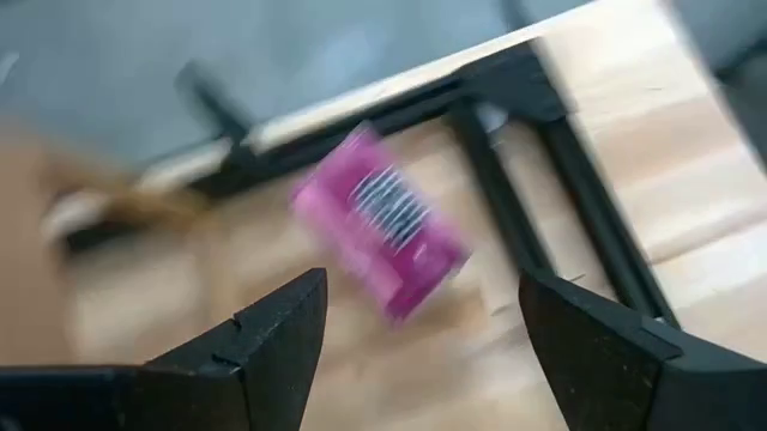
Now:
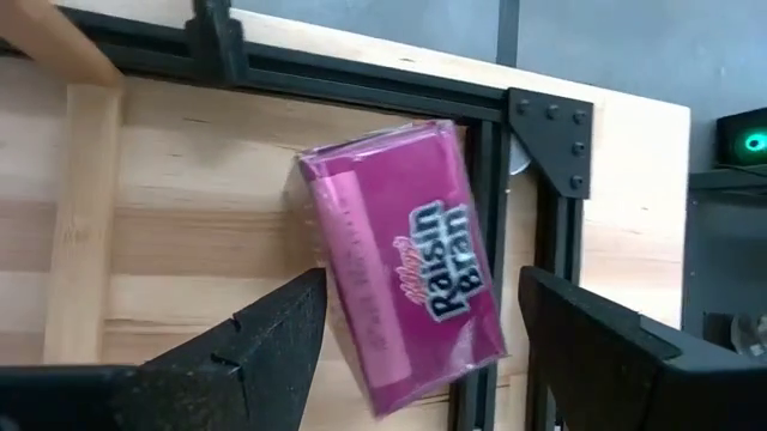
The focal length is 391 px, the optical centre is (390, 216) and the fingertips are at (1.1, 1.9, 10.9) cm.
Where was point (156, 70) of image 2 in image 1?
[223, 191]
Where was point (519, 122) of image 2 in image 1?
[481, 87]
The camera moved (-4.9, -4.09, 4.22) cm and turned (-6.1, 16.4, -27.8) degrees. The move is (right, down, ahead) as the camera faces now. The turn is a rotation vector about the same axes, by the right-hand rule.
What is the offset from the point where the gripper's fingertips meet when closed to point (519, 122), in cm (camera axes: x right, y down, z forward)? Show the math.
Match in image 1: (481, 87)
Lens distortion: small
With the camera's turn undone = (481, 87) rotated by (6.1, -16.4, 27.8) degrees = (431, 79)
Shift in x = 431 - 519 = -88 px
Pixels from centre = 431 - 390 = 41 px
Depth = (focal length * move right - pixels from centre * move ahead) / shift = (391 * (-4.9) - 41 * 4.22) / (-88) = (-1915.9 - 173.02) / (-88) = -2088.92 / (-88) = 23.7 cm
Right of the camera = (x - centre x) * depth / focal length = (519 - 390) * 23.7 / 391 = 7.8 cm
Down from the camera = (y - centre y) * depth / focal length = (122 - 216) * 23.7 / 391 = -5.7 cm
From the fingertips = (right, down, depth) - fingertips = (7.8, -5.7, 23.7) - (1.1, 1.9, 10.9) = (6.7, -7.6, 12.8) cm
Between the fingers? no
